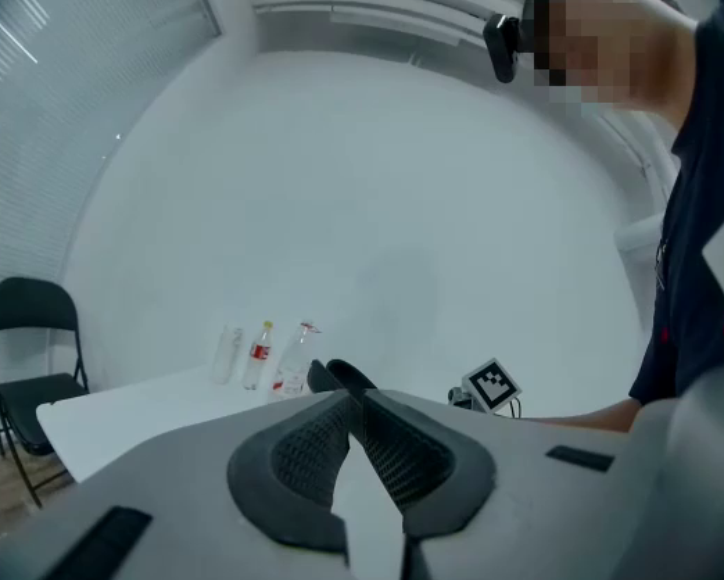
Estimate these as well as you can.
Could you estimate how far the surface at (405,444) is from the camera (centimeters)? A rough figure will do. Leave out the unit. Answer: 8
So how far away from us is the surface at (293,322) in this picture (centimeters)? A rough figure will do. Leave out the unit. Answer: 68
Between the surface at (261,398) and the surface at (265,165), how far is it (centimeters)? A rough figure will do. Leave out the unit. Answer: 92
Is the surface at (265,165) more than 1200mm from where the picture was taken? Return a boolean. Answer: False
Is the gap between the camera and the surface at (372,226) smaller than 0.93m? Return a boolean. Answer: True
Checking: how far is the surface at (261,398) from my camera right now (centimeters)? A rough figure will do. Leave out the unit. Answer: 61
